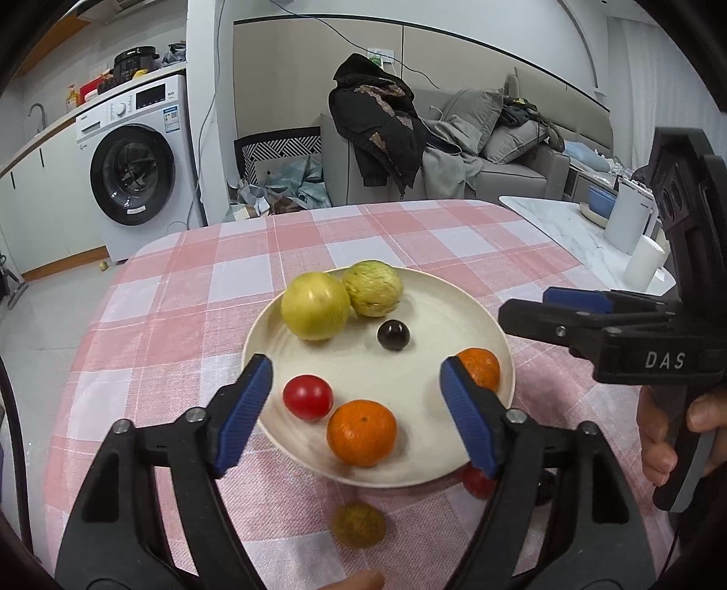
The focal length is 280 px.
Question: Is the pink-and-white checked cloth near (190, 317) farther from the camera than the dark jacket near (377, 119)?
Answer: No

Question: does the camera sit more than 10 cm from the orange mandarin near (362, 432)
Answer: Yes

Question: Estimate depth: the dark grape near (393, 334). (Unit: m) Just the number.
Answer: 0.205

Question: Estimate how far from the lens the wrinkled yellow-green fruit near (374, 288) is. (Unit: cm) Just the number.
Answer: 21.6

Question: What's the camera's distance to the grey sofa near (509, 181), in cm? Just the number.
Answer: 116.8

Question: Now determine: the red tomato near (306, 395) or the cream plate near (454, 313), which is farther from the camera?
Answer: cream plate

